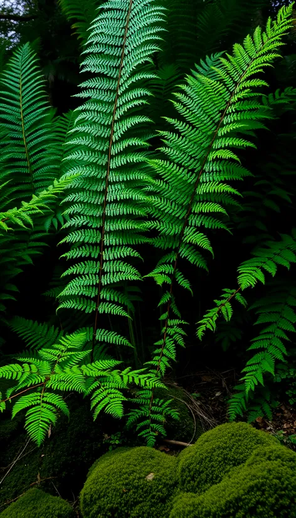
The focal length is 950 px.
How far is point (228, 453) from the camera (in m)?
1.577
